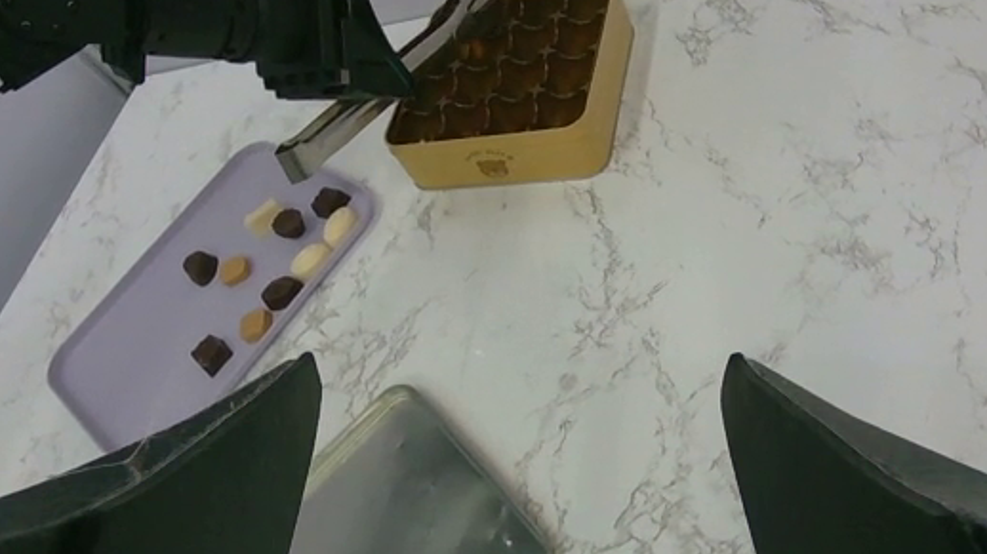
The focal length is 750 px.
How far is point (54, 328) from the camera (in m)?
0.748
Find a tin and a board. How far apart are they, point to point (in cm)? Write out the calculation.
Tin: pixel (502, 162), depth ~ 59.3 cm
Board: pixel (130, 368), depth ~ 66.6 cm
Difference in the image plane ~ 37.9 cm
Depth difference = 66.6 - 59.3 = 7.3 cm
Distance = sqrt(difference in the image plane**2 + depth difference**2) = sqrt(37.9**2 + 7.3**2) = 38.6 cm
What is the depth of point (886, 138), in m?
0.509
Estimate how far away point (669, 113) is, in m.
0.596
